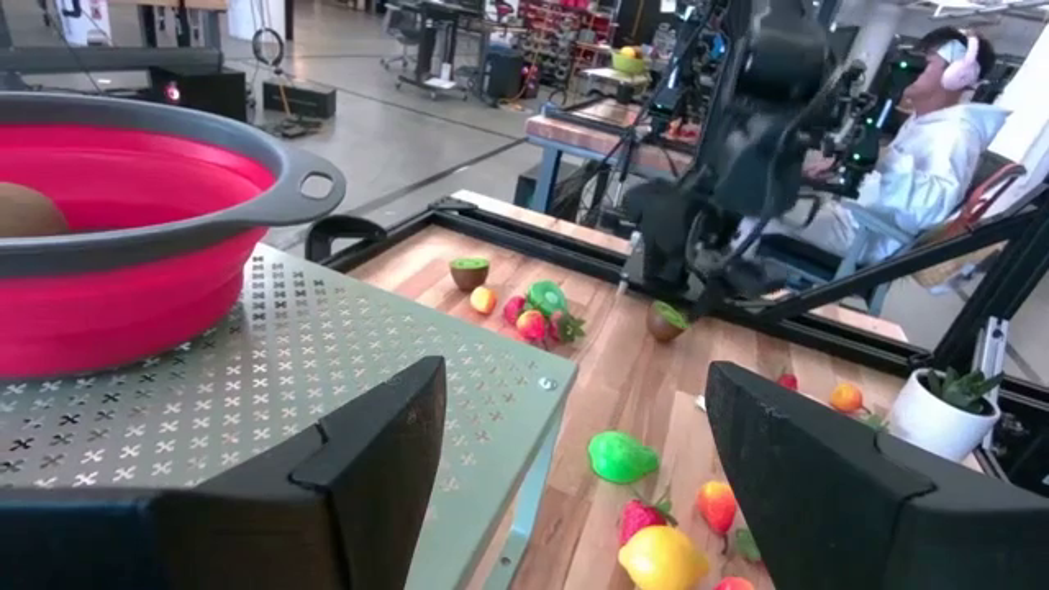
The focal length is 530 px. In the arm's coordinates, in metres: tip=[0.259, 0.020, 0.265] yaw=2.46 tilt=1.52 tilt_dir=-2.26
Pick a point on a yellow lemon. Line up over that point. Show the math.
Yellow lemon: at (664, 564)
Spot straight below the gripper: below the picture
Error right in the picture ~ 0.129 m
Error up in the picture ~ 0.151 m
Picture right, in the arm's axes = (cos(yaw), sin(yaw)) = (cos(2.46), sin(2.46)) = (-0.777, 0.630)
Picture up, in the arm's axes = (-sin(yaw), cos(yaw)) = (-0.630, -0.777)
Move = error right * picture right + error up * picture up = 0.129 * (-0.777, 0.630) + 0.151 * (-0.630, -0.777) = (-0.195, -0.036) m
Target = tip + move = (0.259, 0.020) + (-0.195, -0.036) = (0.064, -0.016) m
Length of the move = sqrt((-0.195)**2 + (-0.036)**2) = 0.198 m
Lined up already (within 0.02 m)? 0.198 >= 0.02, so no
